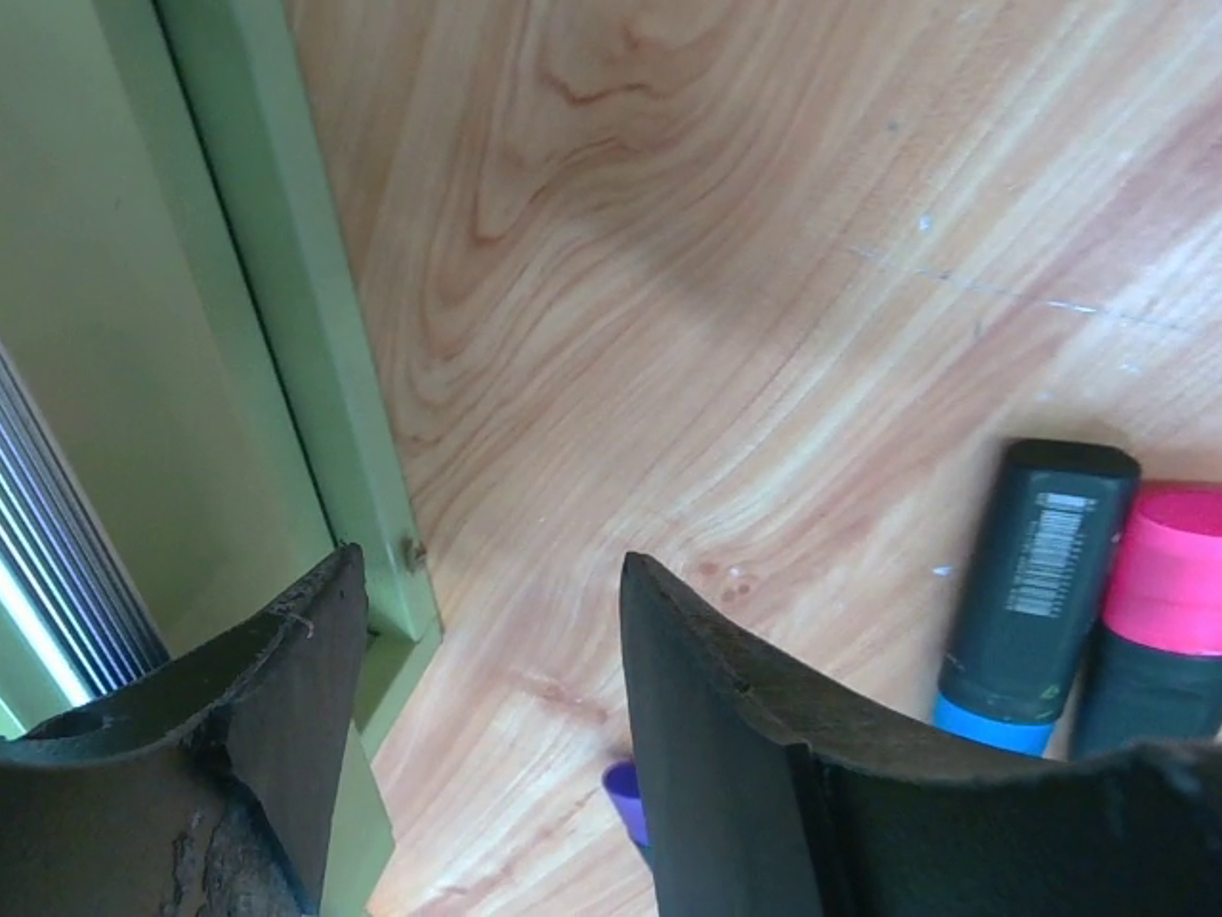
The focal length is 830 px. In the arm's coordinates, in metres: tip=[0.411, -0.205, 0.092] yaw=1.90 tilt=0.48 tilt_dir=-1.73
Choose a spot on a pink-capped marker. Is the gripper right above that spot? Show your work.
Pink-capped marker: pixel (1196, 600)
Going straight down, the gripper lands at: (622, 366)
Offset right in the image ≈ 0.125 m
Offset up in the image ≈ -0.013 m
Image right, in the arm's axes = (cos(yaw), sin(yaw)) = (cos(1.90), sin(1.90)) = (-0.323, 0.946)
Image up, in the arm's axes = (-sin(yaw), cos(yaw)) = (-0.946, -0.323)
Move = offset right · image right + offset up · image up = 0.125 · (-0.323, 0.946) + (-0.013) · (-0.946, -0.323) = (-0.028, 0.122) m
New position = tip + move = (0.411, -0.205) + (-0.028, 0.122) = (0.383, -0.083) m
Length of the move = √((-0.028)² + 0.122²) = 0.125 m
Lined up (within 0.02 m)? 0.125 ≥ 0.02, so no
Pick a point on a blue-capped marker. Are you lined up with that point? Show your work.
Blue-capped marker: pixel (1037, 574)
Going straight down, the gripper lands at: (622, 366)
Offset right in the image ≈ 0.099 m
Offset up in the image ≈ -0.019 m
Image right, in the arm's axes = (cos(yaw), sin(yaw)) = (cos(1.90), sin(1.90)) = (-0.323, 0.946)
Image up, in the arm's axes = (-sin(yaw), cos(yaw)) = (-0.946, -0.323)
Move = offset right · image right + offset up · image up = 0.099 · (-0.323, 0.946) + (-0.019) · (-0.946, -0.323) = (-0.014, 0.100) m
New position = tip + move = (0.411, -0.205) + (-0.014, 0.100) = (0.397, -0.105) m
Length of the move = √((-0.014)² + 0.100²) = 0.101 m
Lined up (within 0.02 m)? 0.101 ≥ 0.02, so no
